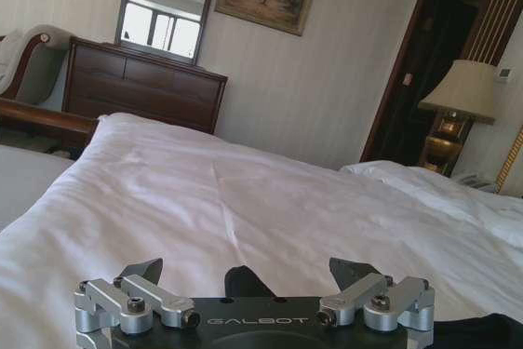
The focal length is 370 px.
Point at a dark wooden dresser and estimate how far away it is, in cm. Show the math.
Position in the image: (110, 78)
Edges: (67, 74), (220, 102)
Size in pixels = sqrt((220 - 67)^2 + (102 - 74)^2) = 156 px
True size ≈ 112.9 cm
Distance from the camera = focal length * true size / size in pixels = 370 * 112.9 / 156 = 267.8 cm
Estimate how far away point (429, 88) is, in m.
3.290
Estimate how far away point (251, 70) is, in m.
3.272
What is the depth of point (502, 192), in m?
2.090
